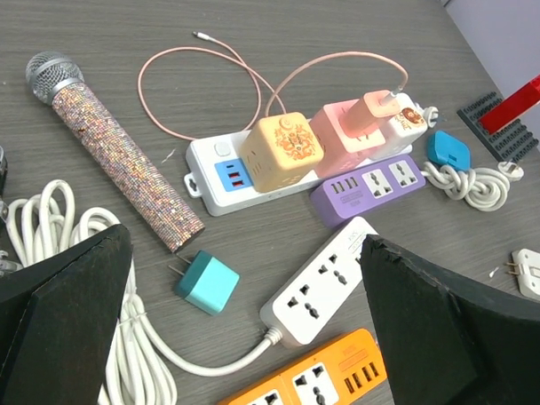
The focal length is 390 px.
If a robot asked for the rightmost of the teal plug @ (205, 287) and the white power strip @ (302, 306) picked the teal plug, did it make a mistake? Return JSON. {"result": "yes"}
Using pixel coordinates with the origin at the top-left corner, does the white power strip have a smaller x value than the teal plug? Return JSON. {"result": "no"}
